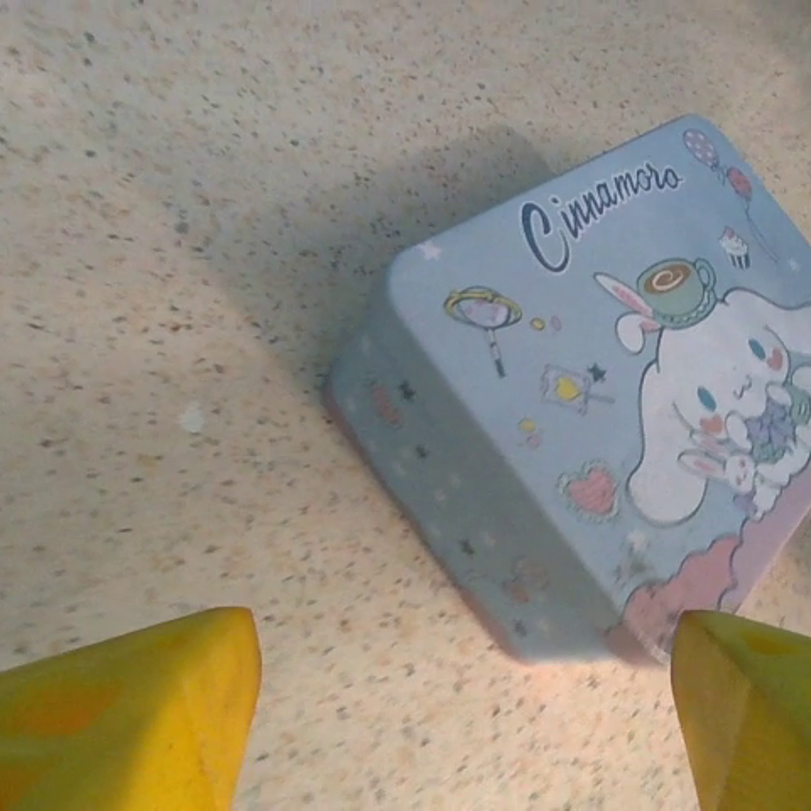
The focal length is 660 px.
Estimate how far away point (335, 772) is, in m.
0.19
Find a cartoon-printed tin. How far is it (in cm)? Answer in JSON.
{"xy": [607, 387], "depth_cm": 18.2}
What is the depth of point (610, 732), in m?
0.23
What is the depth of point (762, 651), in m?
0.08
